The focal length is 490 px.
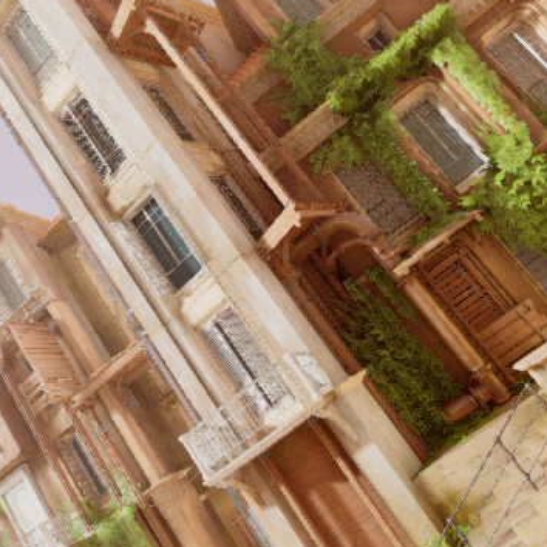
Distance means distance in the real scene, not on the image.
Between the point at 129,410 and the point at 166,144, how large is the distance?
9.23m

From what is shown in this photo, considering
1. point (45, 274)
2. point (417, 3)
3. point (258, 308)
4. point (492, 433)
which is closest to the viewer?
point (492, 433)

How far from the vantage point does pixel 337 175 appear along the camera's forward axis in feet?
48.1

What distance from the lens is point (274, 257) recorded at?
12.4 m

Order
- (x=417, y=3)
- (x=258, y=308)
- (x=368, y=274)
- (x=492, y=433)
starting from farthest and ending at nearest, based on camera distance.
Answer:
(x=417, y=3) > (x=368, y=274) > (x=258, y=308) > (x=492, y=433)

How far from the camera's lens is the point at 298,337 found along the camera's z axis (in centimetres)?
1119

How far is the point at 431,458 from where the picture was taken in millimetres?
10650

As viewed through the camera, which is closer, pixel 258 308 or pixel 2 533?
pixel 258 308

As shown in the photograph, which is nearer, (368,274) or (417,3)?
(368,274)

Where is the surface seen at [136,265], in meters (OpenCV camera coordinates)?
(-3.59, -0.17, 13.08)

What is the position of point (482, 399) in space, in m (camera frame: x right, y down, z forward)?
(4.90, 2.98, 11.33)

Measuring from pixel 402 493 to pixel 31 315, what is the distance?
49.3ft

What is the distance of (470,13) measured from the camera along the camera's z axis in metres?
14.4

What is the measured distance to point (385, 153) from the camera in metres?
14.0

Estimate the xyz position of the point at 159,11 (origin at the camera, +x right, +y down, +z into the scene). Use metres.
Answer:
(-3.18, -7.21, 14.83)

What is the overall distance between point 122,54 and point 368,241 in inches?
380

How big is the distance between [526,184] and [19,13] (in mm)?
15497

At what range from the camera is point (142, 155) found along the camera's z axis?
43.8ft

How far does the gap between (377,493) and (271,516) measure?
2559 millimetres

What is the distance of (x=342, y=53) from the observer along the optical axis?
17791 mm

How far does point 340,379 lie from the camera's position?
11065 millimetres

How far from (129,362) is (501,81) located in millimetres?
13797
